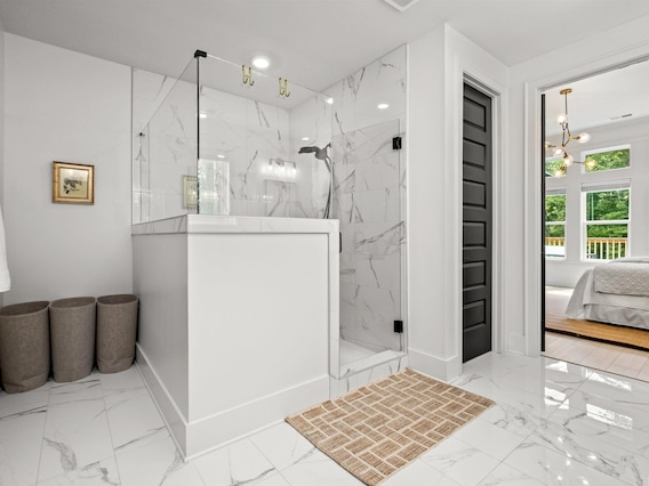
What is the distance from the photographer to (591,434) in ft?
5.44

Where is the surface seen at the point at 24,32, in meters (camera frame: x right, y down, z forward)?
(-2.10, -1.47, 2.22)

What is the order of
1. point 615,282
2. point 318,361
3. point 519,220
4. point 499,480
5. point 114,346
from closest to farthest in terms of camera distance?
point 499,480
point 318,361
point 114,346
point 519,220
point 615,282

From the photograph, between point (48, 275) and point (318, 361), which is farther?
point (48, 275)

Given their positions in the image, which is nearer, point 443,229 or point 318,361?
point 318,361

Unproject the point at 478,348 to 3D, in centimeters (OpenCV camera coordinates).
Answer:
(124, 85, 272)

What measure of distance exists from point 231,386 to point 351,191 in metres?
1.94

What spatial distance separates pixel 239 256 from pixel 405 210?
1.42 meters

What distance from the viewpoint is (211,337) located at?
1503 millimetres

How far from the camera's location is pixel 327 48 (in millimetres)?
2561

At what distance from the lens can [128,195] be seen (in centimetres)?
269

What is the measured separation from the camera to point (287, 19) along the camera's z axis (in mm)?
2193

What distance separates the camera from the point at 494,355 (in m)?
2.78

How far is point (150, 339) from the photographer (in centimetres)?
211

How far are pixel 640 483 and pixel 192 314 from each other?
1921 mm

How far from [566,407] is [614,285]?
2427mm

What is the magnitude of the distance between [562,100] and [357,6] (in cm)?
339

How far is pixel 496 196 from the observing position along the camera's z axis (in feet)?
9.27

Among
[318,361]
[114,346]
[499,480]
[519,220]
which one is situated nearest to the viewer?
[499,480]

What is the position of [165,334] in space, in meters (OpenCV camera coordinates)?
(-0.88, 0.50, 1.78)

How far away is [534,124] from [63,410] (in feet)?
12.4

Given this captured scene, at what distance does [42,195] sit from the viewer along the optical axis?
234 cm

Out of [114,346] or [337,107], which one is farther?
[337,107]
